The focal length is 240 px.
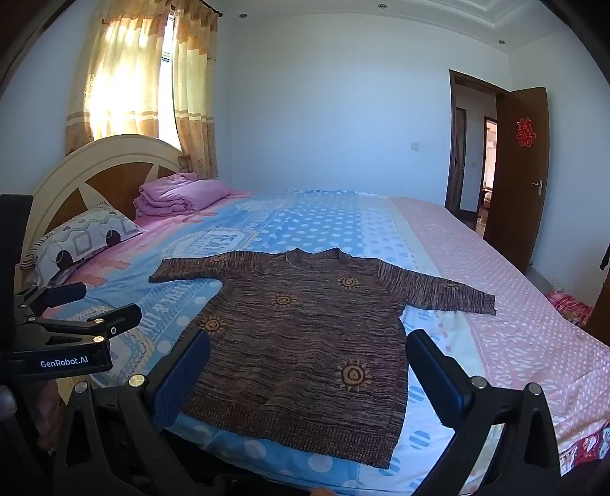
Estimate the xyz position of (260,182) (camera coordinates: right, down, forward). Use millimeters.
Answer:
(-480, -803, 2262)

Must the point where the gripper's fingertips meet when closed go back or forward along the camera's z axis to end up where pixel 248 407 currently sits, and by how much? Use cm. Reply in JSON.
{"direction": "forward", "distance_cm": 11.8}

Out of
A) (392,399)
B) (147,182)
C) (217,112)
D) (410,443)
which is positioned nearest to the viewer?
(410,443)

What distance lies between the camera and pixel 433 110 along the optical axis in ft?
5.303

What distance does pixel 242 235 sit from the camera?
74.6 centimetres

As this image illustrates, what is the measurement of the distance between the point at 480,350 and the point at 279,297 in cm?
38.6

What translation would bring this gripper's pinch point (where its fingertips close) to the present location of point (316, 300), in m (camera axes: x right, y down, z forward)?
(0.017, 0.039, 0.308)

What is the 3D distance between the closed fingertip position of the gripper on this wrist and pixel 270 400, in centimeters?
19.6

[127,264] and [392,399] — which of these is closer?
[392,399]

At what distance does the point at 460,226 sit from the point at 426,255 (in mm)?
472

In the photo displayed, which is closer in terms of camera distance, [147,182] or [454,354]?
[454,354]

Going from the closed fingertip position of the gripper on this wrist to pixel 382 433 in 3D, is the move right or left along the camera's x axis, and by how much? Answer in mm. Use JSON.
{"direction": "right", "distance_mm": 90}

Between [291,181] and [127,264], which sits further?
[291,181]

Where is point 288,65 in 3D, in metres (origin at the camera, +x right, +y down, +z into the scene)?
(-0.178, -1.899, 1.674)

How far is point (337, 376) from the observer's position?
0.287 m

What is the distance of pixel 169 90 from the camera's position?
103.1cm

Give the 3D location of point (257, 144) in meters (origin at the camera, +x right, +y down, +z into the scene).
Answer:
(-0.494, -1.167, 2.100)

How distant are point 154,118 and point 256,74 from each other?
128.7 centimetres

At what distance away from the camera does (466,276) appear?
1.649 feet

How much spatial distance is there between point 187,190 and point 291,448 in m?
1.242

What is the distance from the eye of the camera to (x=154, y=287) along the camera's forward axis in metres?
0.456

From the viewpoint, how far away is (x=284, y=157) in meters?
2.120

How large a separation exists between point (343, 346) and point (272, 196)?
116.3 cm

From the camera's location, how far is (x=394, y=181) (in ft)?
6.635

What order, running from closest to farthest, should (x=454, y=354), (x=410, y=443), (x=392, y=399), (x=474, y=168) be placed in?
(x=410, y=443) < (x=392, y=399) < (x=454, y=354) < (x=474, y=168)

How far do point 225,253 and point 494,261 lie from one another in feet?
2.757

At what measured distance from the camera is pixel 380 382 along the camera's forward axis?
0.274 meters
